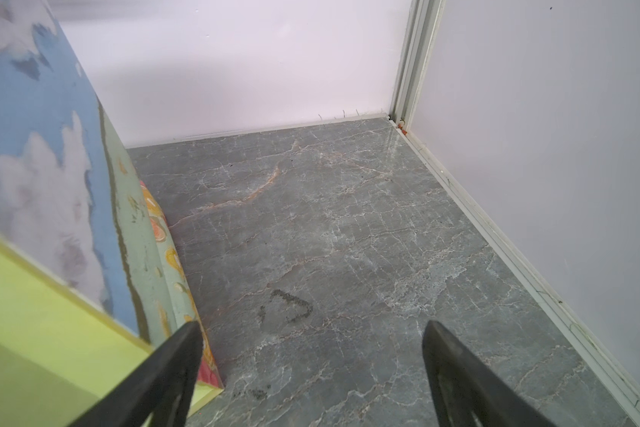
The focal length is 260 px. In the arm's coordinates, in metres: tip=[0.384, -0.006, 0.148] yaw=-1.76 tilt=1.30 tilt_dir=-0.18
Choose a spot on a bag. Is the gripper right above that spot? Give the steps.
Bag: at (21, 168)
Where the gripper would land: (315, 412)
Error right in the image ~ -0.091 m
Error up in the image ~ 0.030 m
Image right, in the arm's axes = (cos(yaw), sin(yaw)) = (cos(-1.76), sin(-1.76)) = (-0.188, -0.982)
Image up, in the arm's axes = (-sin(yaw), cos(yaw)) = (0.982, -0.188)
Move = error right * image right + error up * image up = -0.091 * (-0.188, -0.982) + 0.030 * (0.982, -0.188) = (0.047, 0.084) m
Target = tip + move = (0.384, -0.006) + (0.047, 0.084) = (0.431, 0.078) m
Length of the move = sqrt(0.047**2 + 0.084**2) = 0.096 m
Lined up (within 0.02 m)? 0.096 >= 0.02, so no
